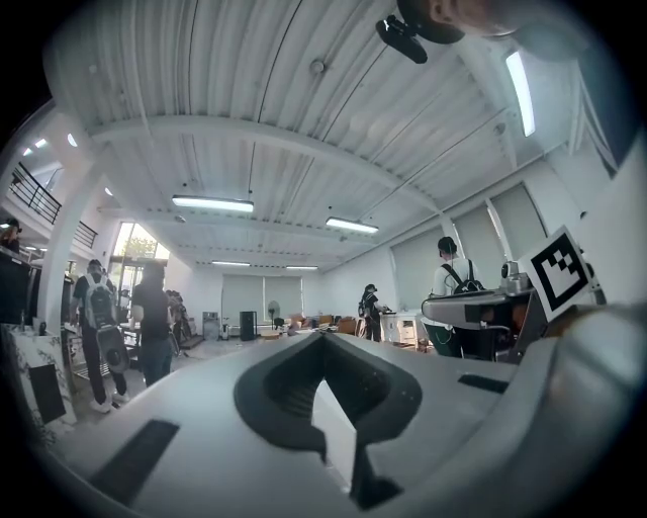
[request] How much more remote from the camera is the spot at x=227, y=177 than the spot at x=246, y=153? Round it.
[reply] approx. 0.3 meters
[request] How much more remote from the camera is the spot at x=218, y=243 than the spot at x=434, y=240? Round it.
[reply] approx. 0.6 meters
[request] How much more remote from the camera is the spot at x=384, y=190 than the spot at x=313, y=151? Round it.
[reply] approx. 1.0 meters
[request] Estimate depth: the spot at x=253, y=188. Round it.
[reply] approx. 2.2 meters
[request] how far away is the spot at x=218, y=243 from the spot at x=253, y=188
Round it.
[reply] approx. 2.5 meters
